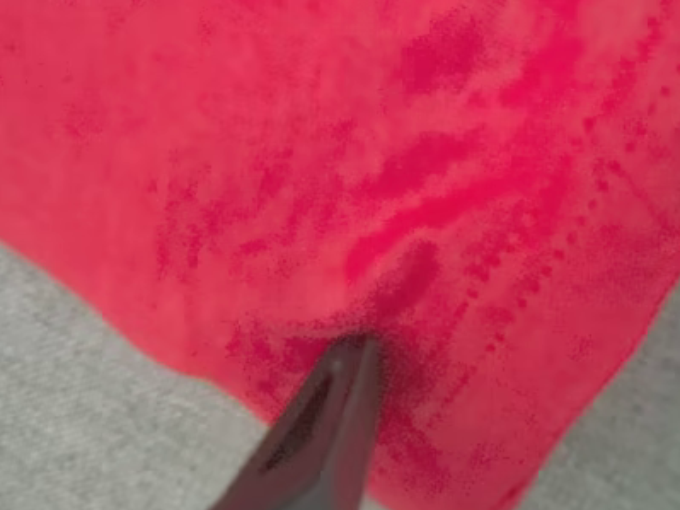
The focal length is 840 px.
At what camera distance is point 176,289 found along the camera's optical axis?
0.366ft

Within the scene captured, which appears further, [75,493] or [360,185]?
[75,493]

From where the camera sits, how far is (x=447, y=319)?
10.1 cm

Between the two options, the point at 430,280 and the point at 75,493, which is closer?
the point at 430,280

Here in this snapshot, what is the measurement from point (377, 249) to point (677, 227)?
3.5 centimetres

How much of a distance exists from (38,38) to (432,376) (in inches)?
2.46

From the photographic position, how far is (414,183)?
9.8 centimetres

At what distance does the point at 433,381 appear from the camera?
10.4 centimetres

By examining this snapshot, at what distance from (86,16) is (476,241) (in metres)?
0.054

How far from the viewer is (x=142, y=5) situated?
0.107m

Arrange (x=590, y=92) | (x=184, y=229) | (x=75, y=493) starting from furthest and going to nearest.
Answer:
(x=75, y=493)
(x=184, y=229)
(x=590, y=92)

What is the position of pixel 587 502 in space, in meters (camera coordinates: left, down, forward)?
(-0.032, 0.033, 0.105)

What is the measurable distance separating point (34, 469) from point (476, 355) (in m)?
0.073

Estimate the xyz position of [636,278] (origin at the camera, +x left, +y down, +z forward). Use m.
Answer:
(-0.034, 0.003, 0.092)

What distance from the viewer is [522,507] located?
0.356 ft

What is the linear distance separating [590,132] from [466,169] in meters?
0.015

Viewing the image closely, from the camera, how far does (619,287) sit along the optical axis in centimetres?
9.3

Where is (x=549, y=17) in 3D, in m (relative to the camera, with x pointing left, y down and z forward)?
(-0.023, -0.026, 0.090)

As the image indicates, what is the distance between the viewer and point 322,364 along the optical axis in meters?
0.101

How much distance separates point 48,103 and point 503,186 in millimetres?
57

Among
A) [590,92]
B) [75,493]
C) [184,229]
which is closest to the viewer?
[590,92]

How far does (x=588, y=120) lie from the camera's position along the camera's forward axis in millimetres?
90
